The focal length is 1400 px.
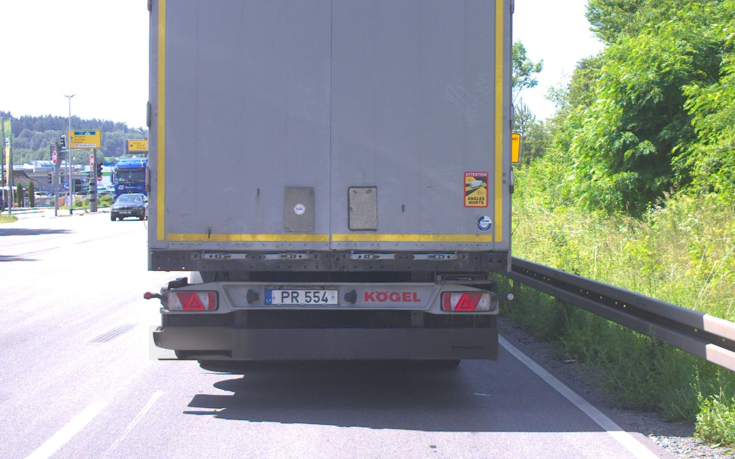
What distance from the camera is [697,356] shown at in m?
9.75

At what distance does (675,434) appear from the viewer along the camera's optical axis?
9403 millimetres

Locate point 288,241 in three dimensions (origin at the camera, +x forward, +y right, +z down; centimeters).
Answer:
(962, -55, 8)

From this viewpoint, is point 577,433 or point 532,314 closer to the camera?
point 577,433

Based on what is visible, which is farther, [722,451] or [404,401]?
[404,401]

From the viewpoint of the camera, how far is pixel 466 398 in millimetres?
10572

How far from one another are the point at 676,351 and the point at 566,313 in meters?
5.24

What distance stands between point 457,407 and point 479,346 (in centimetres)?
62

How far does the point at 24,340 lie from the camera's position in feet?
48.3

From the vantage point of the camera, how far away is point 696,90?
26882 mm

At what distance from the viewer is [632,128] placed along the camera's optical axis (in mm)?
29123

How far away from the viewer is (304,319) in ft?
35.6

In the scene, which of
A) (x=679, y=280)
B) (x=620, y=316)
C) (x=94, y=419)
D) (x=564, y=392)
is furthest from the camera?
(x=679, y=280)

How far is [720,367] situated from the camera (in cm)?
1082

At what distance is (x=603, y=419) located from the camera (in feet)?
32.4

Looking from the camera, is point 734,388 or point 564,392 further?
point 564,392

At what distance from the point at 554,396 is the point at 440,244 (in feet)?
6.80

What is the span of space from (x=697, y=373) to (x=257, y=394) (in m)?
3.29

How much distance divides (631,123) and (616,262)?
559 cm

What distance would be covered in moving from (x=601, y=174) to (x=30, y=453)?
26666 millimetres

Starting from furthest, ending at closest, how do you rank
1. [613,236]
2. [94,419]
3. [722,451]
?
[613,236], [94,419], [722,451]

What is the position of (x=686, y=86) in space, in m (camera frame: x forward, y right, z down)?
(28.51, 6.50, -2.89)

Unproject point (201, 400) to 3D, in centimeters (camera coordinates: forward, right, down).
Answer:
(999, -118, 121)
